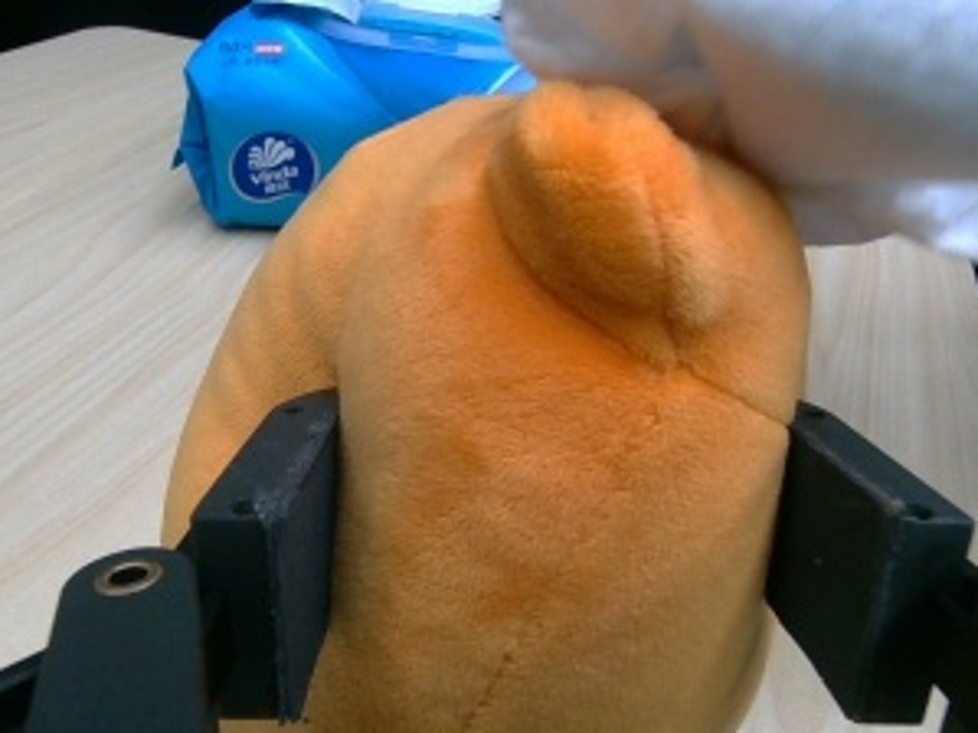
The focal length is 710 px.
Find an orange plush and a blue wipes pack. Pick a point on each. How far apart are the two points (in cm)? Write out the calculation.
Orange plush: at (531, 279), depth: about 7.5 cm
Blue wipes pack: at (309, 76), depth: about 27.8 cm
Offset in the image plane: about 13.3 cm
Depth offset = 27.8 - 7.5 = 20.3 cm
Distance = sqrt(offset in the image plane^2 + depth offset^2) = sqrt(13.3^2 + 20.3^2) = 24.3 cm
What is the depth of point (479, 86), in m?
0.282
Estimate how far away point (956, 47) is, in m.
0.069
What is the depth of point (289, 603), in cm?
6.9
